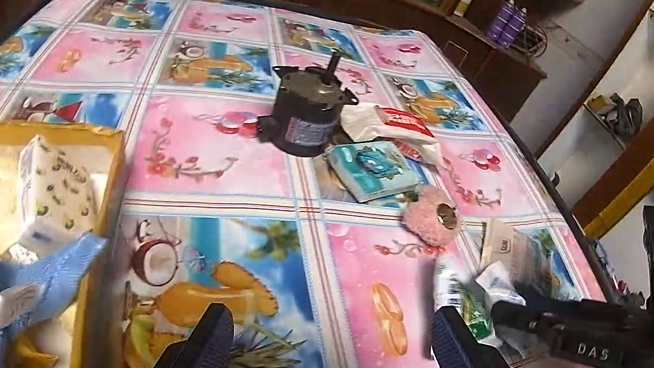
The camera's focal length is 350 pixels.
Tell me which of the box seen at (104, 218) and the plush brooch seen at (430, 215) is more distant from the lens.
plush brooch
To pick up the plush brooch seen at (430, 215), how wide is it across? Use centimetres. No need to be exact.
5
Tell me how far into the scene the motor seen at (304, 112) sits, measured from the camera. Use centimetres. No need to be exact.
26
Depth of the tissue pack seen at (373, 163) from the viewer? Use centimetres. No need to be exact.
30
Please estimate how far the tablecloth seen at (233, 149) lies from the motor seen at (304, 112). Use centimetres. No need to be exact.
7
